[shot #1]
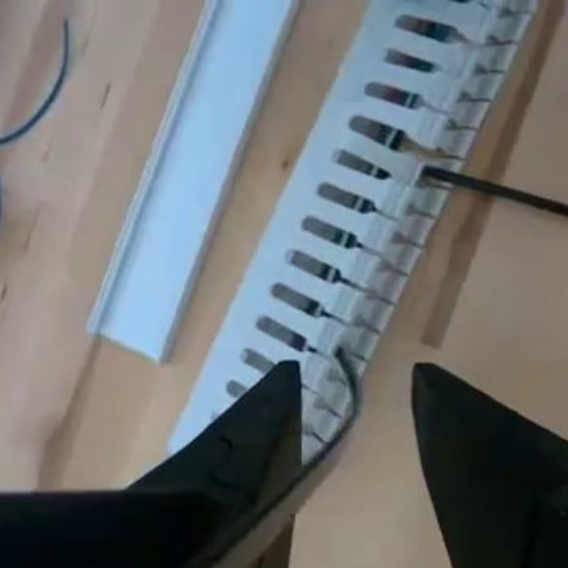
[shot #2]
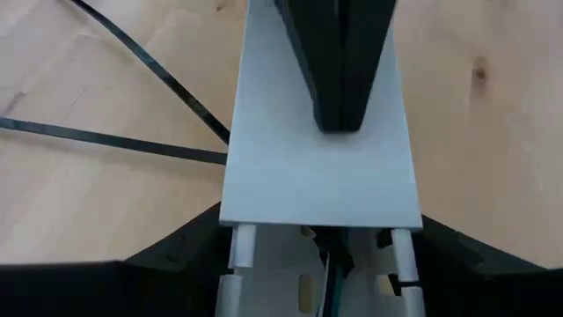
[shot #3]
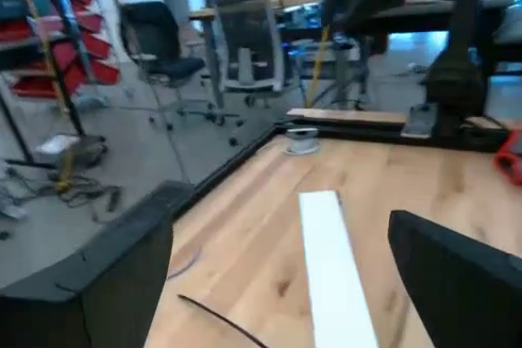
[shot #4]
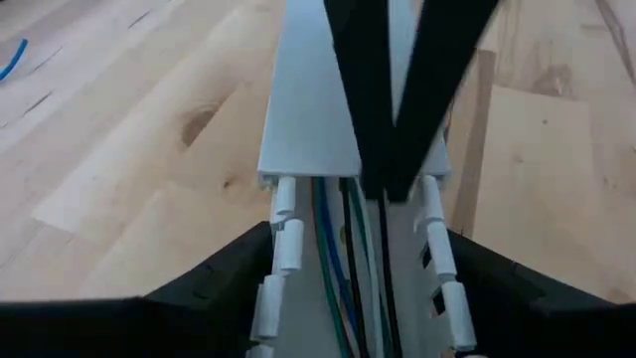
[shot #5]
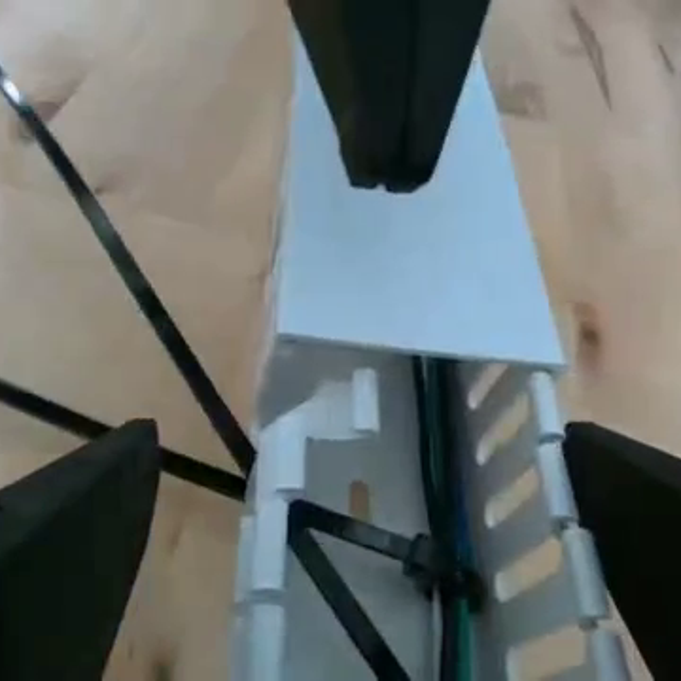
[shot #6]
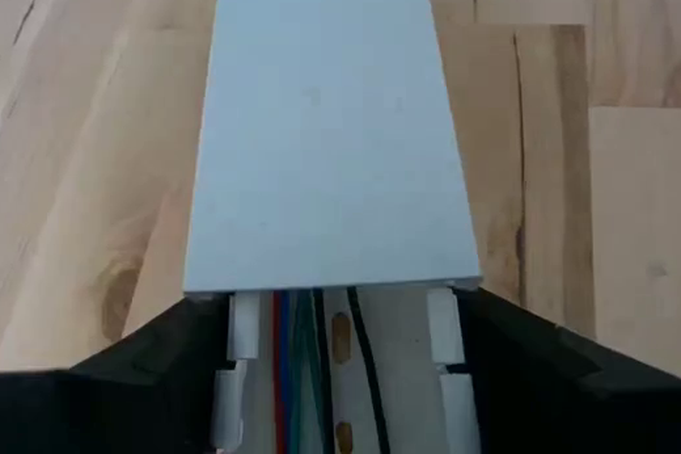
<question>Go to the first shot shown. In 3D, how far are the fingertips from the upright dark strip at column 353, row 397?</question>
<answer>It's 5.2 inches.</answer>
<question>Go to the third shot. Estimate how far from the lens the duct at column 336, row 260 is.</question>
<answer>I'd estimate 15.0 inches.</answer>
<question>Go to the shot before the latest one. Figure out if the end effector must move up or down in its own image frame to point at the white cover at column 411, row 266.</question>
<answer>Shift up.</answer>
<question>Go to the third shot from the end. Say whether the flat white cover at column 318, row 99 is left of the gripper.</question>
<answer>yes</answer>
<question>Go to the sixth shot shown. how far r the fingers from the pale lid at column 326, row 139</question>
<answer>Around 1.6 inches to the pale lid at column 326, row 139.</answer>
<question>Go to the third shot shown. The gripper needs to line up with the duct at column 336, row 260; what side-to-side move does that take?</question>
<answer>Approximately 3.1 inches to the right.</answer>
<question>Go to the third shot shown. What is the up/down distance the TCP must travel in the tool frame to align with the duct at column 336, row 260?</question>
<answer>You need 6.8 inches down.</answer>
